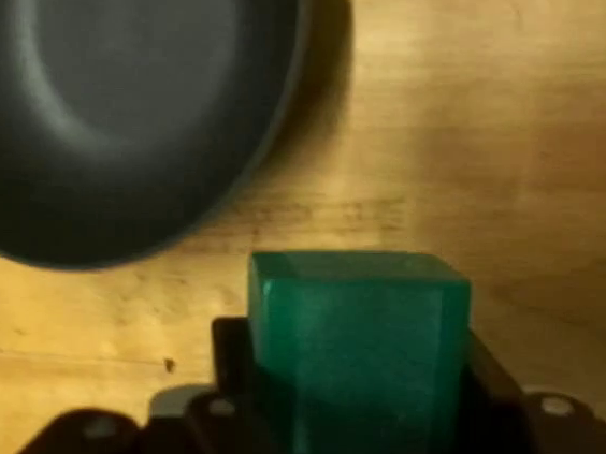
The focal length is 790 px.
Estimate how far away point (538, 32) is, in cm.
26.8
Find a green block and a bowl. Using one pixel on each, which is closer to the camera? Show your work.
Green block: at (359, 357), depth ~ 14.2 cm
Bowl: at (92, 204), depth ~ 32.8 cm
Depths: 14.2 < 32.8
Closer: green block
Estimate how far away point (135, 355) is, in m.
0.357
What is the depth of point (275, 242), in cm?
31.9
